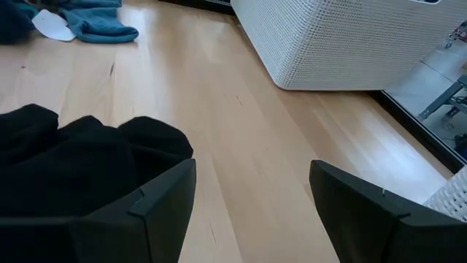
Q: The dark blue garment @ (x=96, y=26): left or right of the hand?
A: Left
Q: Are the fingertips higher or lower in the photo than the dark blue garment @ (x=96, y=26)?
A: Lower
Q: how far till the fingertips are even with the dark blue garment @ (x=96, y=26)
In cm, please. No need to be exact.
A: 29 cm
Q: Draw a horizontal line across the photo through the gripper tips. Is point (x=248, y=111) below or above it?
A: Above
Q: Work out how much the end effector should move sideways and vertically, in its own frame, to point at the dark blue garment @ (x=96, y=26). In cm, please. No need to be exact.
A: Left by 22 cm, then up by 8 cm
